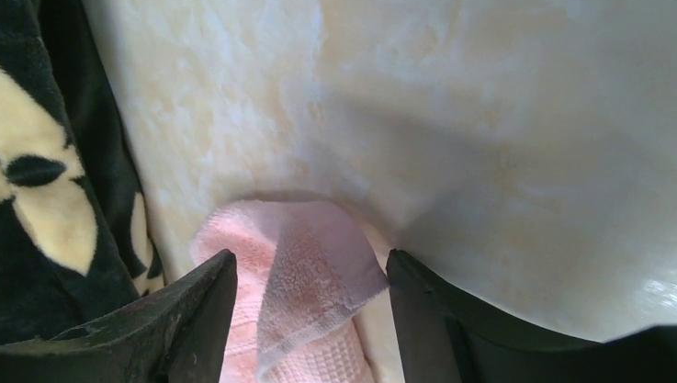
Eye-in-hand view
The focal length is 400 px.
**If you measured from the camera, would the spot at (179, 214) or the spot at (671, 226) be closer?**
The spot at (671, 226).

**Measure how far the spot at (671, 226) and the spot at (264, 321) are from each other.**
Roughly 12.3 cm in a straight line.

**Tell which is farther away: the spot at (1, 88) or the spot at (264, 321).**
The farther one is the spot at (1, 88).

**Tell me how far into the scene the spot at (236, 47) sits, measured from the camera.**
About 15.9 cm from the camera.

**What's the camera depth reading for the spot at (350, 374)?**
17.9 cm or so.

**What depth would a depth sensor at the camera report for the spot at (327, 309)?**
Maybe 13.8 cm.

